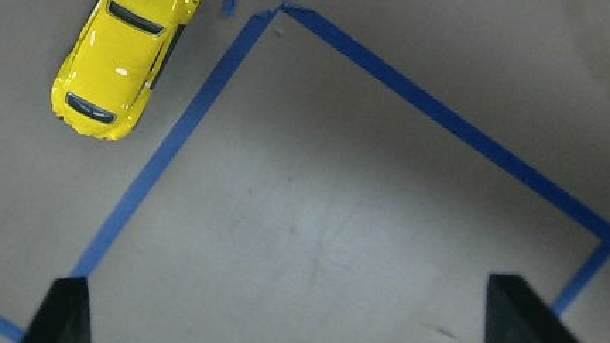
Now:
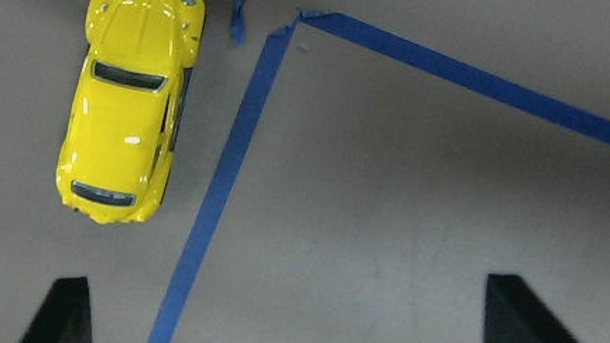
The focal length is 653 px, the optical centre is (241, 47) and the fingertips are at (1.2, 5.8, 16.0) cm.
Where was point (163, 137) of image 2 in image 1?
[150, 75]
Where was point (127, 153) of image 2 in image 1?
[118, 80]
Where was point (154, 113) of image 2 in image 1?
[149, 53]
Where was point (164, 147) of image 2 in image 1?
[148, 84]
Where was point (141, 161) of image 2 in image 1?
[128, 90]
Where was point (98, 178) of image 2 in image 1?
[89, 95]
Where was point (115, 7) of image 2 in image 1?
out of view
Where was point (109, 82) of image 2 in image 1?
[118, 19]
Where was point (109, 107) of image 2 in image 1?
[113, 40]
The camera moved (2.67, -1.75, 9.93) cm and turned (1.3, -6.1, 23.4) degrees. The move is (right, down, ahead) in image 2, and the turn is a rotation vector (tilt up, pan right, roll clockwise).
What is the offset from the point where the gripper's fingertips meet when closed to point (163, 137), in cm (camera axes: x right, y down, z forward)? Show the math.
Same point in image 1: (150, 75)
Lens distortion: small
With the camera's turn undone = (150, 75) rotated by (-1.3, 6.1, -23.4) degrees = (240, 109)
Shift in x = 240 - 163 = 77 px
Pixels from centre = 240 - 241 = -1 px
Depth = (focal length · move right - pixels from centre · move ahead) / shift = (653 · 2.67 - (-1) · 9.93) / 77 = (1743.51 - (-9.93)) / 77 = 1753.44 / 77 = 22.8 cm
Right of the camera = (x - centre x) · depth / focal length = (163 - 241) · 22.8 / 653 = -2.7 cm
Down from the camera = (y - centre y) · depth / focal length = (137 - 47) · 22.8 / 653 = 3.1 cm
Offset = (right, down, depth) - fingertips = (-2.7, 3.1, 22.8) - (1.2, 5.8, 16.0) = (-3.9, -2.7, 6.8) cm
Between the fingers? no
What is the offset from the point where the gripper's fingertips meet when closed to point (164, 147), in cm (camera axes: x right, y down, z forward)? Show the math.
Same point in image 1: (148, 84)
Lens distortion: small
With the camera's turn undone = (148, 84) rotated by (-1.3, 6.1, -23.4) degrees = (241, 118)
Shift in x = 241 - 164 = 77 px
Pixels from centre = 241 - 241 = 0 px
Depth = (focal length · move right - pixels from centre · move ahead) / shift = (653 · 2.67 - 0 · 9.93) / 77 = (1743.51 - 0) / 77 = 1743.51 / 77 = 22.6 cm
Right of the camera = (x - centre x) · depth / focal length = (164 - 241) · 22.6 / 653 = -2.7 cm
Down from the camera = (y - centre y) · depth / focal length = (147 - 47) · 22.6 / 653 = 3.5 cm
Offset = (right, down, depth) - fingertips = (-2.7, 3.5, 22.6) - (1.2, 5.8, 16.0) = (-3.9, -2.3, 6.6) cm
Between the fingers? no
